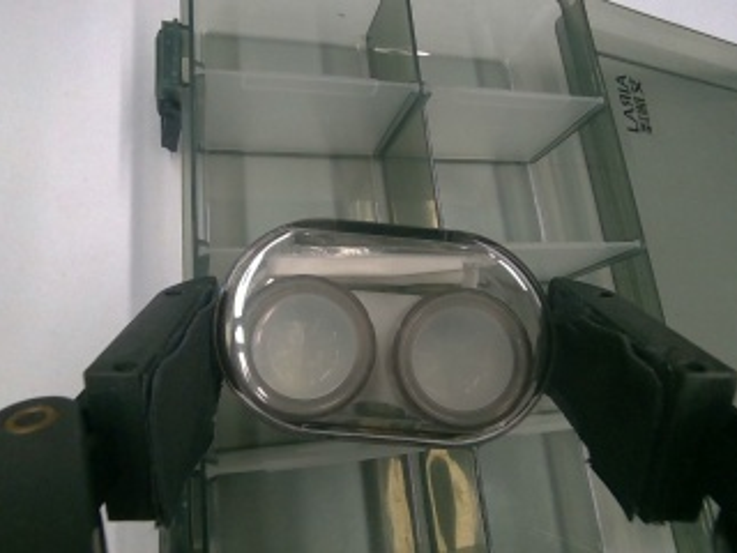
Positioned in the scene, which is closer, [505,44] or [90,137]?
[90,137]

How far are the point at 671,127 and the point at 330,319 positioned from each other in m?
0.198

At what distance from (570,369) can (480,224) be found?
10.9cm

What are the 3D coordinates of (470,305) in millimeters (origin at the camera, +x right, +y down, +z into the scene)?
(16, 5, 81)

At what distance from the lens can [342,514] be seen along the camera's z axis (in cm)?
14.8

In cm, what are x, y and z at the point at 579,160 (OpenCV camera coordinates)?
(7.8, -4.3, 19.1)

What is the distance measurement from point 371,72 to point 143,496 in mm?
164

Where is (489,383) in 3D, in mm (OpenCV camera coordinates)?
(19, 17, 79)

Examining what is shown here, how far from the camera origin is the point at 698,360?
67 mm

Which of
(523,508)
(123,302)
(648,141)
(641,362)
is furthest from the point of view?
(648,141)

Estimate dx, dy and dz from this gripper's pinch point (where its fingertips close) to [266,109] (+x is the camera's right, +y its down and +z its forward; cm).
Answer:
(-3.2, -5.5, 3.1)

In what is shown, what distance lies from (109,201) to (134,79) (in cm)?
4.5

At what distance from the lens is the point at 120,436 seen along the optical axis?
6.2 cm

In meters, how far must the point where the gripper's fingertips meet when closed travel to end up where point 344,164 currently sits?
0.079

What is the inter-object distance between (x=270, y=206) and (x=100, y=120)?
61 millimetres

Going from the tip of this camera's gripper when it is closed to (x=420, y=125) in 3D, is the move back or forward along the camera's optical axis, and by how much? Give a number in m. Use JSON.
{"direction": "forward", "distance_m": 0.031}

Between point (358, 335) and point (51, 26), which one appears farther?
point (51, 26)

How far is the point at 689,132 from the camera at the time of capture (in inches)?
8.56

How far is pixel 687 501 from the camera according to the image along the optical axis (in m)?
0.070

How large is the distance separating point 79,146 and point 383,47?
0.105 meters

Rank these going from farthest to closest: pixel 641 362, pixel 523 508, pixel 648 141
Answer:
pixel 648 141, pixel 523 508, pixel 641 362

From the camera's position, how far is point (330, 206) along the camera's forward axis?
172 millimetres

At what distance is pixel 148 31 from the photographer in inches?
6.64

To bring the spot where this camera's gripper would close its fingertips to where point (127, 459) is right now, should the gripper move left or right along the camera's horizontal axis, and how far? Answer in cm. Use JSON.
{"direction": "left", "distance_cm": 3.3}

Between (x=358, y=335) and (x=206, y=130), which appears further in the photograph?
(x=206, y=130)

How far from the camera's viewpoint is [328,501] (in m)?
0.148

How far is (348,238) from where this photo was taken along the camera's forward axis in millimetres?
82
